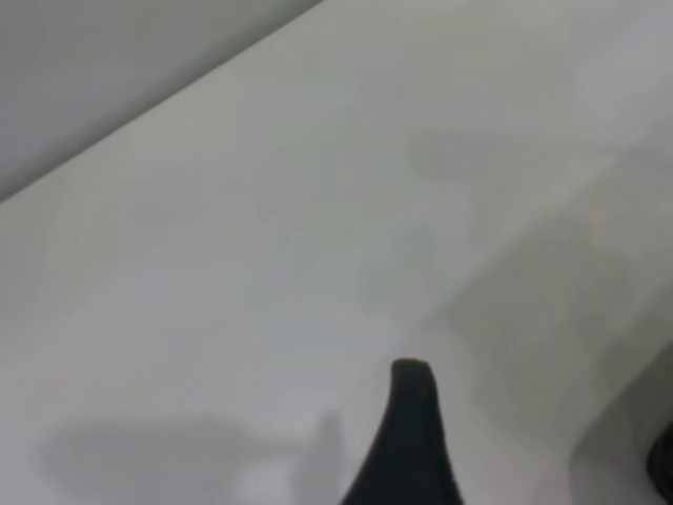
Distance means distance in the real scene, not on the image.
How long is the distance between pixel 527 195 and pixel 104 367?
0.927ft

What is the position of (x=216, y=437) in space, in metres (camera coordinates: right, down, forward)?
(-0.069, 0.096, 0.350)

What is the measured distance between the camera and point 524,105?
1.483 feet

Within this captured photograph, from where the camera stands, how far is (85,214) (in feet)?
1.231

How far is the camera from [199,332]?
36.5cm

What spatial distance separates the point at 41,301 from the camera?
355 millimetres

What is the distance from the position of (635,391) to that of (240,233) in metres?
0.262

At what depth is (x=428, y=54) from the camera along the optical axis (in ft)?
1.487

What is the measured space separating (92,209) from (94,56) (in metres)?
0.091

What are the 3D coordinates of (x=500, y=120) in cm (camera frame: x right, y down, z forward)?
(10.7, -9.6, 44.5)

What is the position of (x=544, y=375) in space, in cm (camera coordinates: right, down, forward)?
(12.2, 7.0, 39.4)

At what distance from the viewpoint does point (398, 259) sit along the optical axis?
40.1 cm

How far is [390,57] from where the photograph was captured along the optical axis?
0.447 metres

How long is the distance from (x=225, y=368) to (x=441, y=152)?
0.199 metres

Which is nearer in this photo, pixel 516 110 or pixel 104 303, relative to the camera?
pixel 104 303

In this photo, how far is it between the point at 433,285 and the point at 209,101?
7.26 inches

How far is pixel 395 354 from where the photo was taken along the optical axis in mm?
382

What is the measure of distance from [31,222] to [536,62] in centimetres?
35.1

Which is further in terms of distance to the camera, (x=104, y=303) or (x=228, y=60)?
(x=228, y=60)

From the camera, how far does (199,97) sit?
413mm
